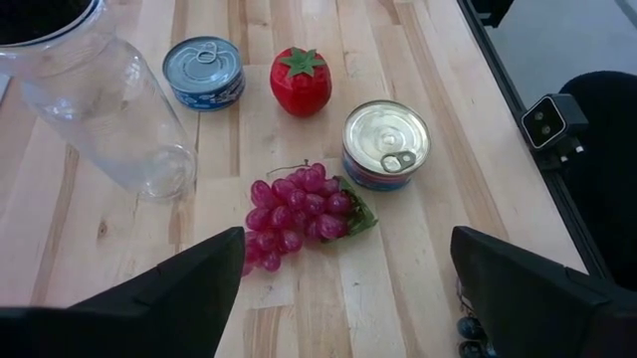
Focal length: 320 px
Does the straight-line distance between the gripper's fingertips and the red strawberry-like fruit @ (300, 75) exceed 200 mm? Write 1 for yes and 0 for no. -> 1
As pictured, is the tin can @ (385, 132) to the right or the left of the gripper fingers? -> right
Judging by the photo, is the small blue-banded can @ (202, 61) more to the left or more to the right than the red strawberry-like fruit @ (300, 75)? -> left
In the camera frame, which vertical direction should the end effector take to avoid the small blue-banded can @ (202, 61): down or up? -> down
Starting from the tin can @ (385, 132), which way in the image do you go to reach the red strawberry-like fruit @ (300, 75): up or down? -> up
